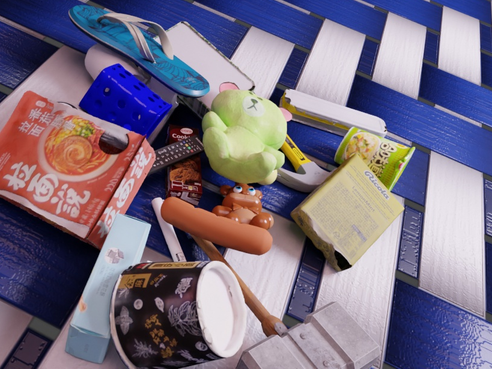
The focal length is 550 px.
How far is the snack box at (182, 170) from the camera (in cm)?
89.1
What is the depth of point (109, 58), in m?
0.931
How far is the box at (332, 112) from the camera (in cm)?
106.5
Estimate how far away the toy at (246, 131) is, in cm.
88.7
